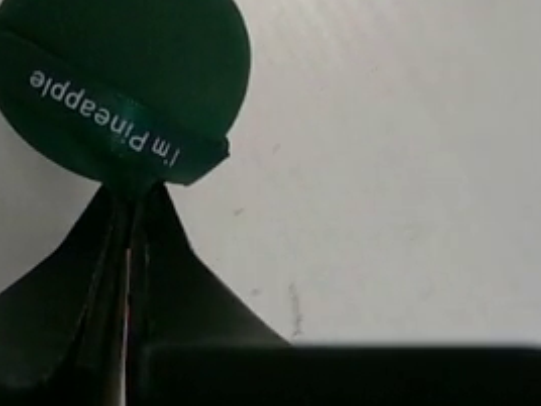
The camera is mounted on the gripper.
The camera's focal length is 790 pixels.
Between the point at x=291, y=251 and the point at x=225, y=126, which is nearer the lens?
point at x=225, y=126

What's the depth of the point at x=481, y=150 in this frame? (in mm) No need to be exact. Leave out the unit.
230

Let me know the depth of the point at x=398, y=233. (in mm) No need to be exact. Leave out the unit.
233

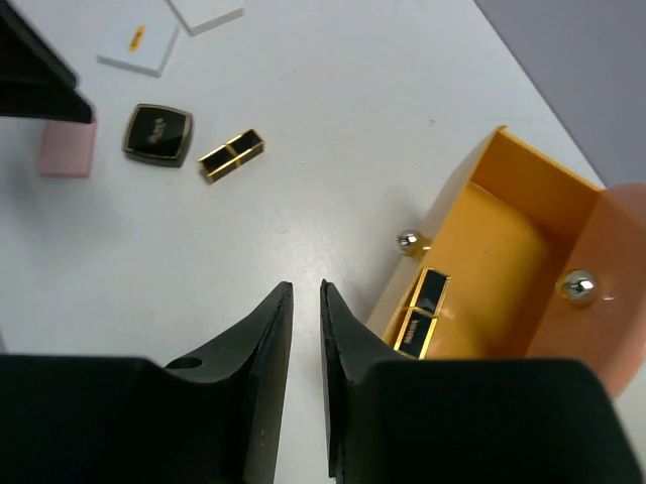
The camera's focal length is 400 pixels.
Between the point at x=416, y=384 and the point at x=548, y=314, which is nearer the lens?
point at x=416, y=384

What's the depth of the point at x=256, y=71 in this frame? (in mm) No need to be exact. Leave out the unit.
495

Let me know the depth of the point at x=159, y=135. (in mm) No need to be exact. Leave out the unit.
435

